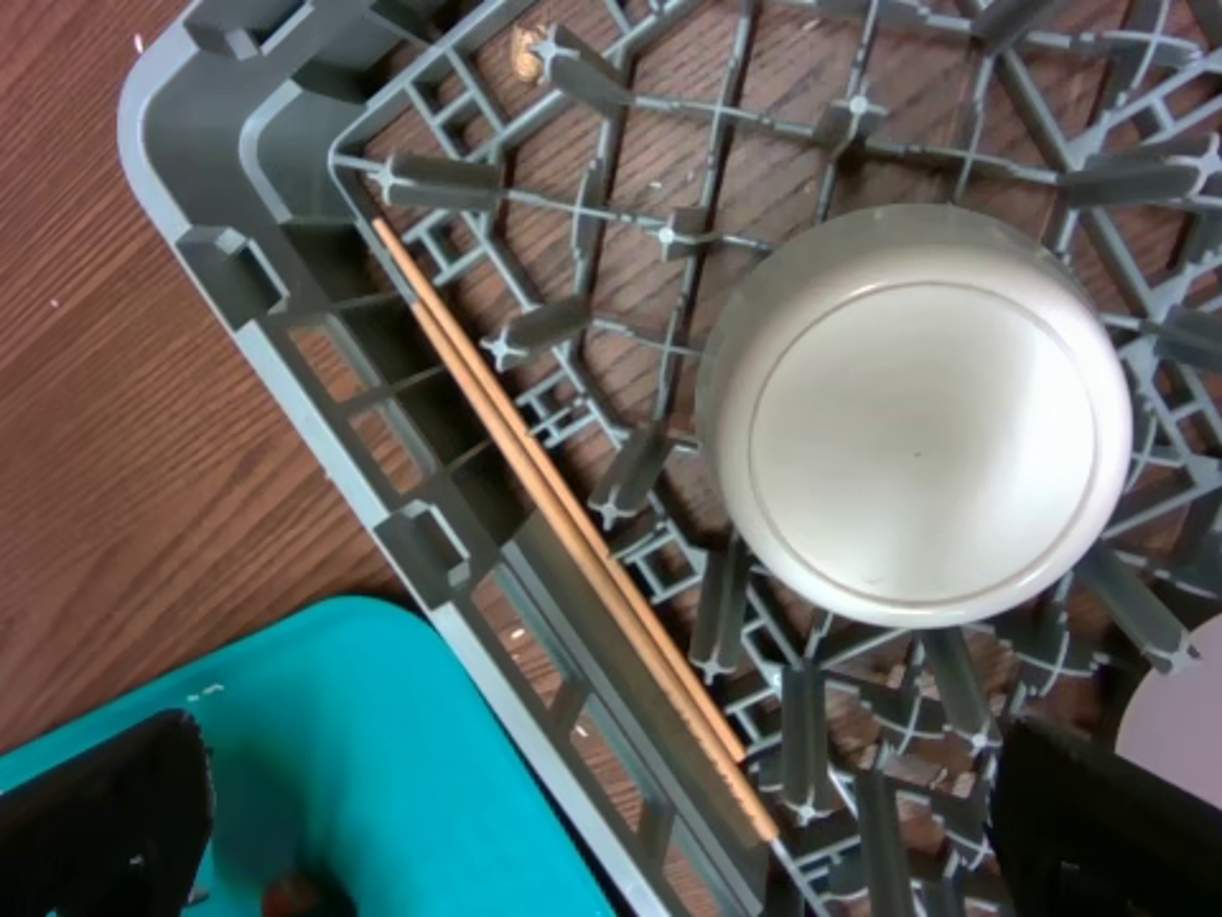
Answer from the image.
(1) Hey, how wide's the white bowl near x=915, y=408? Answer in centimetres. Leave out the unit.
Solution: 9.6
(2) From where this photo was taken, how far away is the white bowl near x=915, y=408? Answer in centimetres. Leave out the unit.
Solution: 19.8
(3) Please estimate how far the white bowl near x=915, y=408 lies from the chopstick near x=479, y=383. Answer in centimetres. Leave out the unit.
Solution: 15.9
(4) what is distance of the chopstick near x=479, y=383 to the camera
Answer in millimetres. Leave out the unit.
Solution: 302
